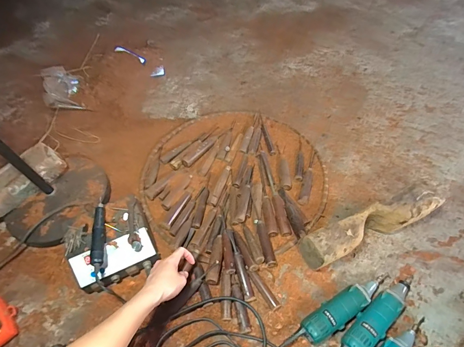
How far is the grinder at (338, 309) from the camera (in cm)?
63.9
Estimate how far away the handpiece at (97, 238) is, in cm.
68.7
